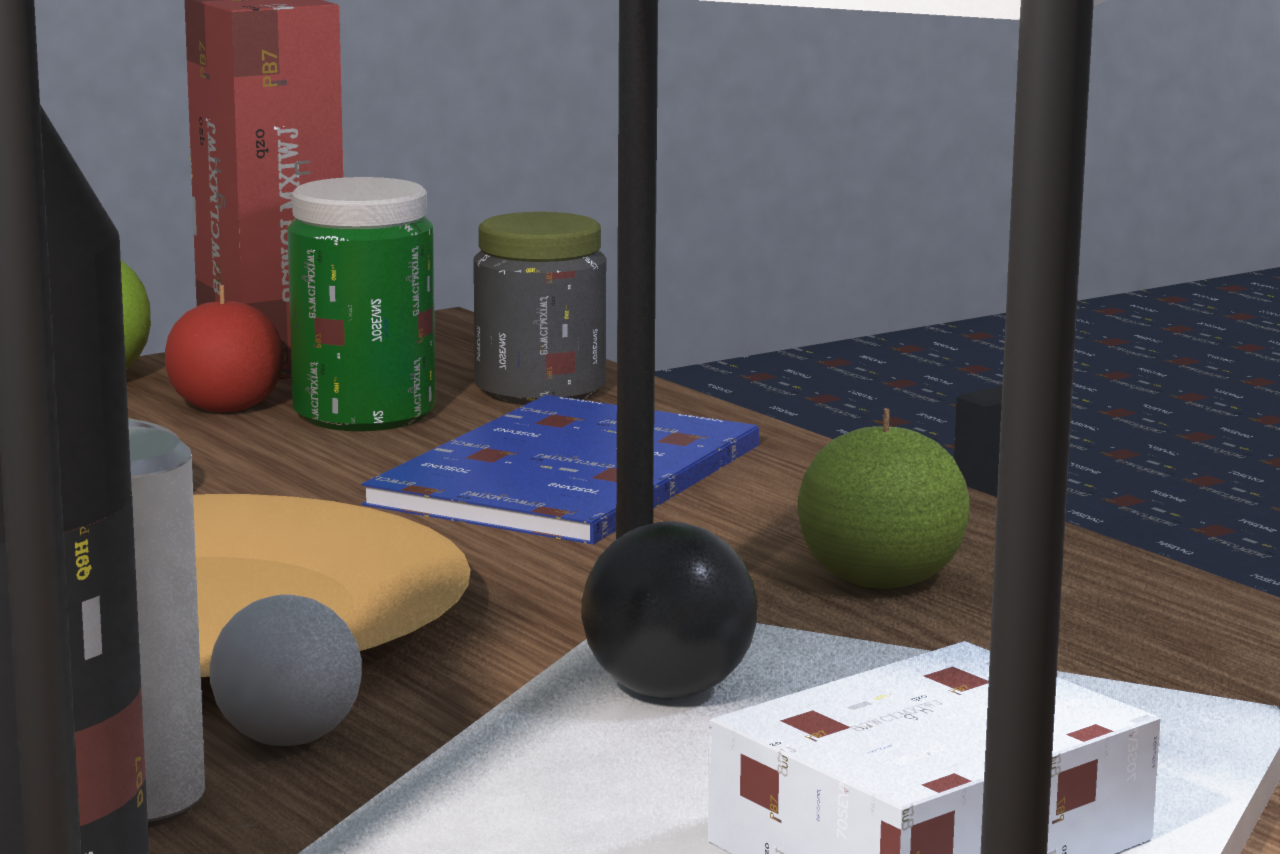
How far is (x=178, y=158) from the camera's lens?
4.184 meters

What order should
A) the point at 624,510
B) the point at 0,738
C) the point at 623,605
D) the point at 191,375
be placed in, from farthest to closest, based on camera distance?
1. the point at 191,375
2. the point at 624,510
3. the point at 623,605
4. the point at 0,738

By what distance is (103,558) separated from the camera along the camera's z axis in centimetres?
76.1

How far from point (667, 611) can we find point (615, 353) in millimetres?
3798

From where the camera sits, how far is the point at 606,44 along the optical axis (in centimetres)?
459.3

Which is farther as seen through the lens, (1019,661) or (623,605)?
(623,605)

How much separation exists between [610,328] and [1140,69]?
1339 mm

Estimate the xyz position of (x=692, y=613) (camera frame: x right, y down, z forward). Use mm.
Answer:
(19, 68, 967)

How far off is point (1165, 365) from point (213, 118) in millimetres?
3613

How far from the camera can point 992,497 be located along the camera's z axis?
1302mm

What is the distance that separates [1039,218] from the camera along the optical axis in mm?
568

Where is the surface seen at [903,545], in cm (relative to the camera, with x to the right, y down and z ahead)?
(11.4, 5.1, 113.6)

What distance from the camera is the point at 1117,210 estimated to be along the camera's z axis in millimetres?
5393

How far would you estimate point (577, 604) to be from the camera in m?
1.148

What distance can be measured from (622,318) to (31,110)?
416 millimetres

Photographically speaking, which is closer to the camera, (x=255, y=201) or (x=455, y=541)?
(x=455, y=541)

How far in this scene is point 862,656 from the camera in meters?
1.047

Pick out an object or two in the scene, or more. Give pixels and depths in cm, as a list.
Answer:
- ball (669, 610): 96.6 cm
